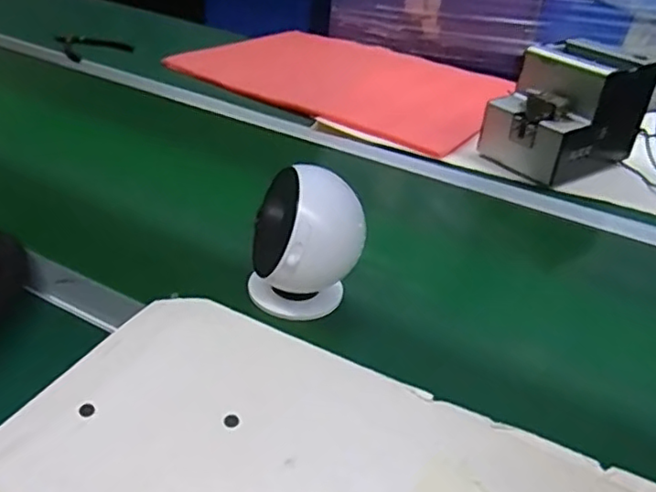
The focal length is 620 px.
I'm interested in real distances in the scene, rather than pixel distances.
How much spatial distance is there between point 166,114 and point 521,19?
2.177 feet

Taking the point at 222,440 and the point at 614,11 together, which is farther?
the point at 614,11

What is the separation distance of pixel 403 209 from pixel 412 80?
0.285 m

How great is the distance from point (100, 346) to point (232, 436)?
138 mm

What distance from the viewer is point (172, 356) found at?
1.551ft

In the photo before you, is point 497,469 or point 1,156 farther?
point 1,156

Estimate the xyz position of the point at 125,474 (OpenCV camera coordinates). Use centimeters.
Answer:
(-13.0, 14.7, 39.2)

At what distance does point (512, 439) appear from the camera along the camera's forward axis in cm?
44.1

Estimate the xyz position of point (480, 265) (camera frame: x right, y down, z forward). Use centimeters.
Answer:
(31.2, 4.0, 127.0)

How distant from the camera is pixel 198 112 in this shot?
2.949ft

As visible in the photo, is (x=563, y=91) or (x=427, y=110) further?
(x=427, y=110)

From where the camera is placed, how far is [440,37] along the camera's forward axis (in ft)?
3.939

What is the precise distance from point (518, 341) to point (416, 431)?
884mm

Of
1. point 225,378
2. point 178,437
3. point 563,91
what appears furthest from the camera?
point 563,91

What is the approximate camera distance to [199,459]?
406 millimetres

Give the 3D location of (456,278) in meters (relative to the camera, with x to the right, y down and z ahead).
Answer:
(0.266, 0.068, 1.293)

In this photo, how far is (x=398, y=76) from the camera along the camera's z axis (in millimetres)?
1112

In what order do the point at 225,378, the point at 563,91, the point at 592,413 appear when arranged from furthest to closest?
the point at 592,413 → the point at 563,91 → the point at 225,378

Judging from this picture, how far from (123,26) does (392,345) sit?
925 mm

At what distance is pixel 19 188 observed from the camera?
856 millimetres

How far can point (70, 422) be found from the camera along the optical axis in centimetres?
41.9

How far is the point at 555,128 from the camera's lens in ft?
2.543

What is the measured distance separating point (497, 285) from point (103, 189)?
78.7cm
